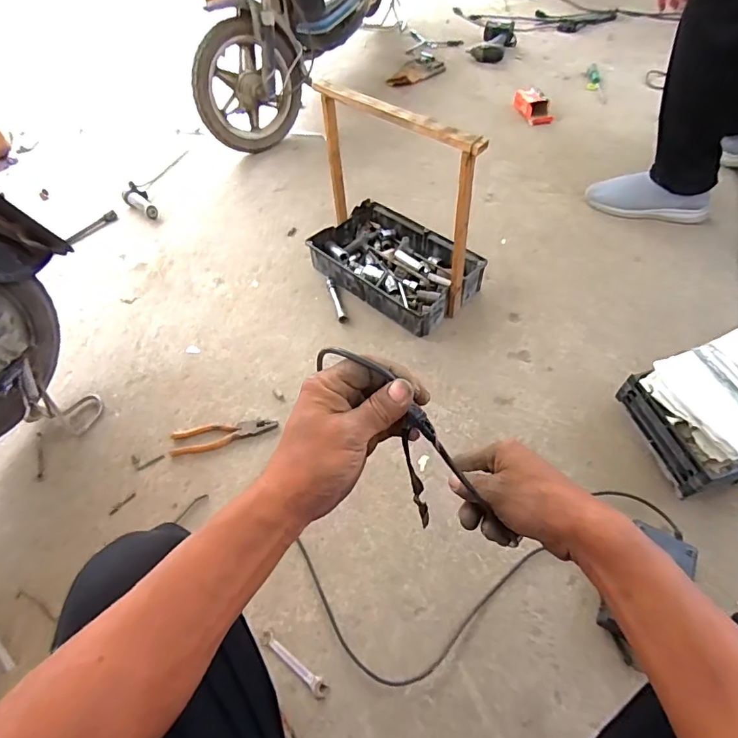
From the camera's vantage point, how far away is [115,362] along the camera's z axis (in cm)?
92.1

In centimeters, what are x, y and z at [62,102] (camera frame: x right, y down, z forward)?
(-100.5, -87.4, 152.3)

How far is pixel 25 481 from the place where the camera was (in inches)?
30.13

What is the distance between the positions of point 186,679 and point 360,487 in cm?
48.6

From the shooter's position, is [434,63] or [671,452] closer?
[671,452]

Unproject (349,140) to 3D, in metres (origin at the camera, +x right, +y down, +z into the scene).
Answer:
(-0.055, -0.633, 1.285)

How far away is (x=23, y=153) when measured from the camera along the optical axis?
4.387ft

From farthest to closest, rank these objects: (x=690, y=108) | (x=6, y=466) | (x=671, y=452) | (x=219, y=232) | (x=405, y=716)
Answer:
(x=219, y=232), (x=690, y=108), (x=6, y=466), (x=671, y=452), (x=405, y=716)

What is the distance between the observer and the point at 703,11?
2.552ft

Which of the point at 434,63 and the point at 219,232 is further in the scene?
the point at 434,63

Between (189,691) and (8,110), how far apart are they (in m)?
1.819

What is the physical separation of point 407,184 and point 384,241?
0.251 m

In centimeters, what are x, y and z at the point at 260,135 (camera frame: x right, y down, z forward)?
(-30.4, -65.7, 130.7)

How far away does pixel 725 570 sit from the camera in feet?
2.189

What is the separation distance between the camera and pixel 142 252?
1.110m

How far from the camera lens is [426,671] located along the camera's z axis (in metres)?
0.619

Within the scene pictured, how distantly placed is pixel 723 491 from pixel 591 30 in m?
1.602

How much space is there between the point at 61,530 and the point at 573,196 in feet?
4.200

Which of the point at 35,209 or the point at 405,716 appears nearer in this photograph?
the point at 405,716

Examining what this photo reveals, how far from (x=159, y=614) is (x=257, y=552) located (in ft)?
0.209

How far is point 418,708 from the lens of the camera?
597 mm

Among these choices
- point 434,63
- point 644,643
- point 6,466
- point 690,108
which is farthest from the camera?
point 434,63

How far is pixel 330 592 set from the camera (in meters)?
0.673
